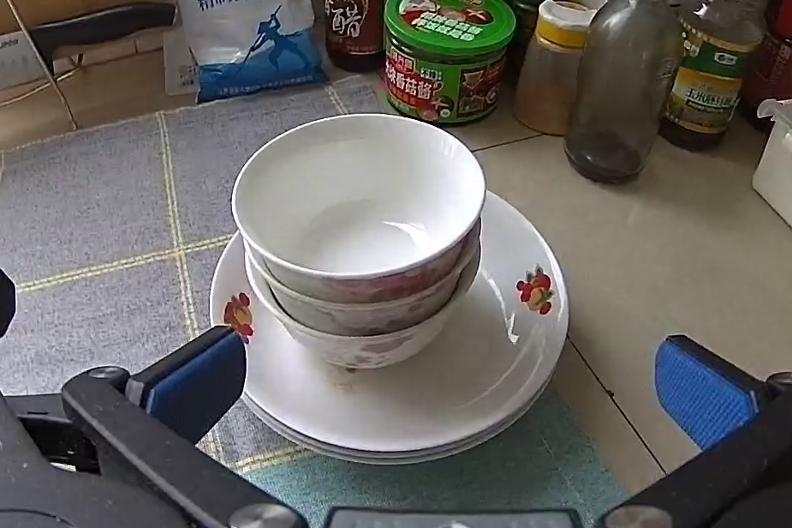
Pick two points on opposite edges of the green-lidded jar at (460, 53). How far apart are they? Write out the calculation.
Real size: about 9.1 cm
Edges: (385, 53), (505, 53)
Apparent size = 505 - 385 = 120 px
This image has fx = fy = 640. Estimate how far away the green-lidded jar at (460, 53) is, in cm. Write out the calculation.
Depth = focal length * real size / apparent size = 640 * 9.1 / 120 = 48.5 cm
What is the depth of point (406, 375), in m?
0.309
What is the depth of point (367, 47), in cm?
53.7
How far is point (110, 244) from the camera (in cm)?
37.6
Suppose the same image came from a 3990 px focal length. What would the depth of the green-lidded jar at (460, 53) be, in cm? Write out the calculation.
Depth = focal length * real size / apparent size = 3990 * 9.1 / 120 = 302.6 cm
